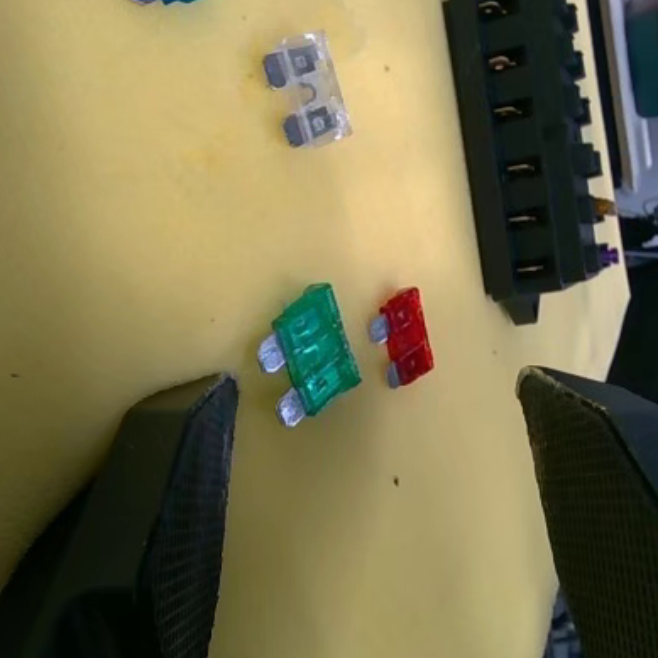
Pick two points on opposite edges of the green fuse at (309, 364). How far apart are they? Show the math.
Actual span ≈ 1.7 cm
Edges: (288, 306), (324, 406)
Apparent span = √((324 - 288)² + (406 - 306)²) = 106 px
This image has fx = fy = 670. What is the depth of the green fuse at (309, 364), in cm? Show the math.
Distance = focal length · actual span / apparent span = 670 · 1.7 / 106 = 10.7 cm
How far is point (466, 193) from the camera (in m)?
0.193
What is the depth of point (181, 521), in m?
0.064
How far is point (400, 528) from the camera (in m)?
0.130
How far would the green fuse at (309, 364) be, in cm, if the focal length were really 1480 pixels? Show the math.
Distance = focal length · actual span / apparent span = 1480 · 1.7 / 106 = 23.7 cm
